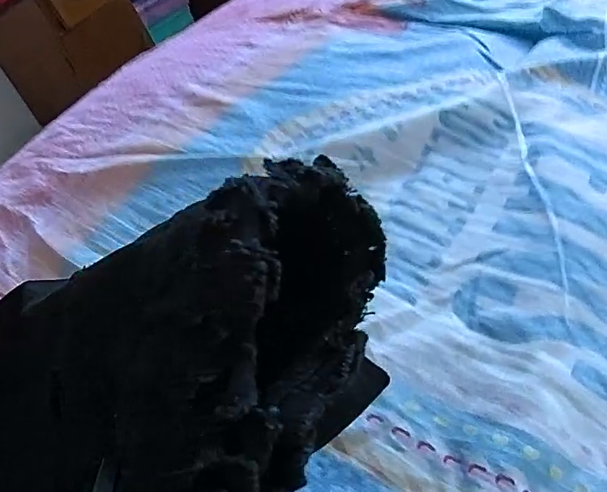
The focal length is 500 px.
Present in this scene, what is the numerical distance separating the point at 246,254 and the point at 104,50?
174.2 cm

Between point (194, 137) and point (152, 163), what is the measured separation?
0.038 metres

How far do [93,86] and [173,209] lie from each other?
1.496 metres

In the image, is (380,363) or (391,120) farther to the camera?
(391,120)

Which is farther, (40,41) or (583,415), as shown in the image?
(40,41)

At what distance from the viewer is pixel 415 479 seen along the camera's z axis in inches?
6.77

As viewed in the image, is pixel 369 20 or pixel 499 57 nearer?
pixel 499 57

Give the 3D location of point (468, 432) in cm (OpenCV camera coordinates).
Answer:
(6.8, 6.9, 18.0)

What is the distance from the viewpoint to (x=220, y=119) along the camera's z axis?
0.385m

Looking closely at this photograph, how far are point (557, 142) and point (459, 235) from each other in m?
0.110

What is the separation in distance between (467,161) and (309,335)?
0.754ft

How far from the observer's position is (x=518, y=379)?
0.190 metres

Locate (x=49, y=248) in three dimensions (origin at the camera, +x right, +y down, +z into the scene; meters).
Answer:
(-0.179, -0.003, 0.321)

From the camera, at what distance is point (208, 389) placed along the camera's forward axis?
0.083 m

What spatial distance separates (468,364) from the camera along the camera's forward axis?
0.201 m

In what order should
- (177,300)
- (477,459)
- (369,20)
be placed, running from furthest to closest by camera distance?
(369,20), (477,459), (177,300)

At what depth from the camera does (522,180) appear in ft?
0.892

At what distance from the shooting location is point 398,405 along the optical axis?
0.196m

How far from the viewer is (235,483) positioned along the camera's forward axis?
0.256 feet

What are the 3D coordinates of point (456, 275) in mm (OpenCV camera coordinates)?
(76, 12, 237)

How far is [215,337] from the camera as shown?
0.279 ft

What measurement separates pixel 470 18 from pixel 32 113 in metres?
1.973

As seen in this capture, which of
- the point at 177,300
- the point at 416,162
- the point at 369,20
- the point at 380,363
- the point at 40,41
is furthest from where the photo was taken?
the point at 40,41
